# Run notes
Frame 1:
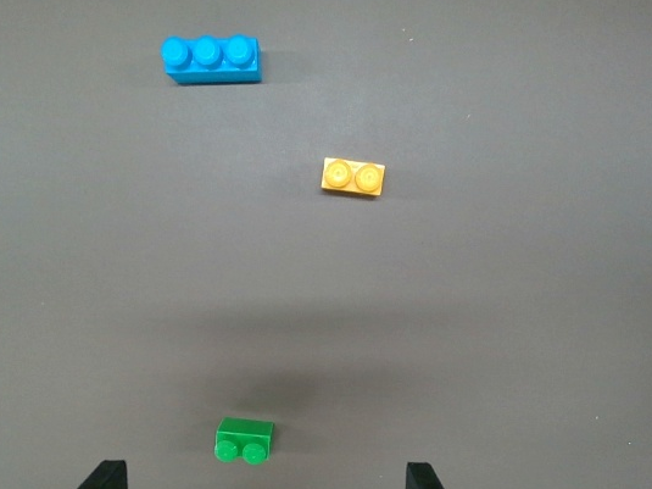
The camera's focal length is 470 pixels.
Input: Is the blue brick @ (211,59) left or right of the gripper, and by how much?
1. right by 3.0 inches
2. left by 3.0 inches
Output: 2
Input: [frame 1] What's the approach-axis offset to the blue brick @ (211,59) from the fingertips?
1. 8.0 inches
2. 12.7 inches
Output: 2
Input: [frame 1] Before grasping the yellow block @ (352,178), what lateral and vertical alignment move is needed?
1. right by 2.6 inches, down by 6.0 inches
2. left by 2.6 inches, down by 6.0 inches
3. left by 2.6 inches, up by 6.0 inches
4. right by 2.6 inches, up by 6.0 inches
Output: 4
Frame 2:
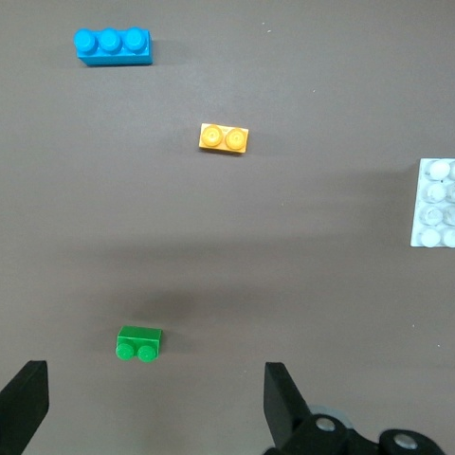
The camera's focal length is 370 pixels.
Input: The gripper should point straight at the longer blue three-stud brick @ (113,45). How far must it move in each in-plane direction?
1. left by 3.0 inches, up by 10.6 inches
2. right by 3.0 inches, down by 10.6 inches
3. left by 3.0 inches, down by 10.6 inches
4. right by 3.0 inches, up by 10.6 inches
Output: 1
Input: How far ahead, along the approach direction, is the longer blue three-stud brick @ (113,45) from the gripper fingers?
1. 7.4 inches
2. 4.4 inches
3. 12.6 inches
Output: 3
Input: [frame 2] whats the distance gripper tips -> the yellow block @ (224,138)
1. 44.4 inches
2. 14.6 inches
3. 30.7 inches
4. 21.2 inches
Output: 2
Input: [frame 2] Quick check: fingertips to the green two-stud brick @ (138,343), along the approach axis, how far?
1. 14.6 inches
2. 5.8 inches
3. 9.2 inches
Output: 1
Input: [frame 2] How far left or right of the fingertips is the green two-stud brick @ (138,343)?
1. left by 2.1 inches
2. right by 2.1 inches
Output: 1
